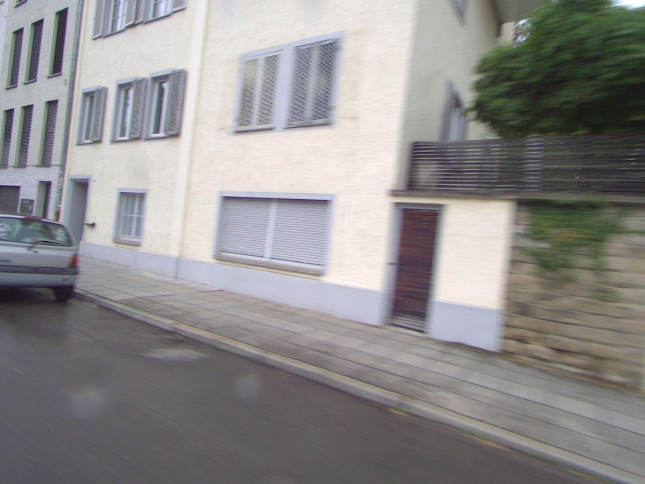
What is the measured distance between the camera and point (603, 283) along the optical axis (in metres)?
5.74

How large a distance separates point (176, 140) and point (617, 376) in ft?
36.3

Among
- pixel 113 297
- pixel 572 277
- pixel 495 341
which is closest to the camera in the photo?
pixel 572 277

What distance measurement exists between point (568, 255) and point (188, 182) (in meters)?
9.01

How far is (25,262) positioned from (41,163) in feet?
36.0

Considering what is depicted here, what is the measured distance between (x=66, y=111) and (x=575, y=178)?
15.7 m

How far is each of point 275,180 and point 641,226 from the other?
677cm

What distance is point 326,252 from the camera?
8327 millimetres

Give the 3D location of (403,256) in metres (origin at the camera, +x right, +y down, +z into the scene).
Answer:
(1.55, 0.27, 7.61)

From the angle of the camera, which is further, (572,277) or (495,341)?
(495,341)

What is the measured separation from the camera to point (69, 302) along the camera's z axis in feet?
24.4

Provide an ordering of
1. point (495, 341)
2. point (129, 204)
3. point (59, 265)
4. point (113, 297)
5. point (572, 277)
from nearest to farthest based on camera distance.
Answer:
point (572, 277) → point (495, 341) → point (59, 265) → point (113, 297) → point (129, 204)

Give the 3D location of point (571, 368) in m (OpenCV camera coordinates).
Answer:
(3.71, 1.81, 5.82)

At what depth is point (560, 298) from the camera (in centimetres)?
600

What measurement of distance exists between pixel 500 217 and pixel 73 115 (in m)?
14.6

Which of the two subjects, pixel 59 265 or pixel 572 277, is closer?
pixel 572 277

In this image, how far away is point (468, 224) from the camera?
6839mm

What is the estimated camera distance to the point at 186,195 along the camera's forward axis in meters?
10.8

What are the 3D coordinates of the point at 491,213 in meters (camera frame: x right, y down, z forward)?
(2.84, -0.45, 6.65)

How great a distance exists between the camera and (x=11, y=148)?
1697cm

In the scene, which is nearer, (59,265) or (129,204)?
(59,265)

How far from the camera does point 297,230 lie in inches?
351

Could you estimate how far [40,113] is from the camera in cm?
1543
